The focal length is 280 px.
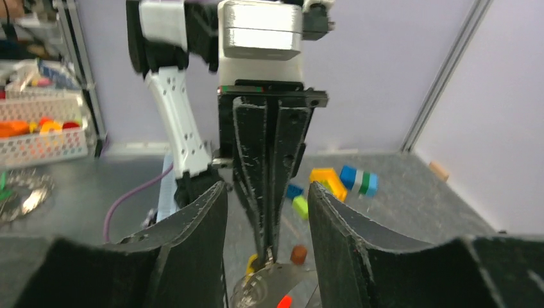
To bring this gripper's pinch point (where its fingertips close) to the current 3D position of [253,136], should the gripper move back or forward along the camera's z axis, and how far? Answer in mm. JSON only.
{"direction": "forward", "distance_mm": 40}

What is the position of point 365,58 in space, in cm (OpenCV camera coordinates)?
(27.1, -27.5, 79.0)

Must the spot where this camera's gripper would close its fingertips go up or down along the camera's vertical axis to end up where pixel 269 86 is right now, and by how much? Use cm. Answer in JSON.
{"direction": "up", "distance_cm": 6.3}

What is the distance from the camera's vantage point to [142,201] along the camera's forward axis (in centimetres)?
62.0

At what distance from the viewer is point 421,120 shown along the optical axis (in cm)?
95.1

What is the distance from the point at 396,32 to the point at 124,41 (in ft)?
2.30

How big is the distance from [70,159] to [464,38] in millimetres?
1127

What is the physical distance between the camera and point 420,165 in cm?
91.3

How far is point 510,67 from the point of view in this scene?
0.70 meters

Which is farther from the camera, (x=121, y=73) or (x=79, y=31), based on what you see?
(x=121, y=73)

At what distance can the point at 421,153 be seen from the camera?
3.213 ft

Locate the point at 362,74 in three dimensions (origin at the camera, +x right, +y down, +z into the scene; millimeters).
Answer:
(271, -238, 821)

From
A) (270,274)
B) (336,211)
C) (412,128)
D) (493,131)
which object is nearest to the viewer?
(336,211)

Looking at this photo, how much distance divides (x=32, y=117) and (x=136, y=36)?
525 mm

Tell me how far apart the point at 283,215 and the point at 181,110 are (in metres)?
0.33

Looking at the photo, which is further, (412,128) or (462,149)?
(412,128)

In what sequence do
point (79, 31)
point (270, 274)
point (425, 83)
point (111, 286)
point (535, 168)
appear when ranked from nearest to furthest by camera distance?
point (111, 286), point (270, 274), point (79, 31), point (535, 168), point (425, 83)

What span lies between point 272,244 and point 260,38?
13.9cm

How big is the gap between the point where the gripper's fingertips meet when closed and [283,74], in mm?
82

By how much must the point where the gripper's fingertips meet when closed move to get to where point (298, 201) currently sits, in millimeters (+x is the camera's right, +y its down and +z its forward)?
(69, 96, 517)

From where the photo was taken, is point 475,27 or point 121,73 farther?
point 475,27

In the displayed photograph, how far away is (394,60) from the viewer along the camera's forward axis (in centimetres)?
81.5

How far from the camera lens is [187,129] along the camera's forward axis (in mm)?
499

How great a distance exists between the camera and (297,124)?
18.9 centimetres

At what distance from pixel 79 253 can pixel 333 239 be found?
0.07 metres

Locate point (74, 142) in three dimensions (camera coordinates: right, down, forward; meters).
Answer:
(-0.482, -0.030, 0.676)

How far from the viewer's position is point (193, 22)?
0.974ft
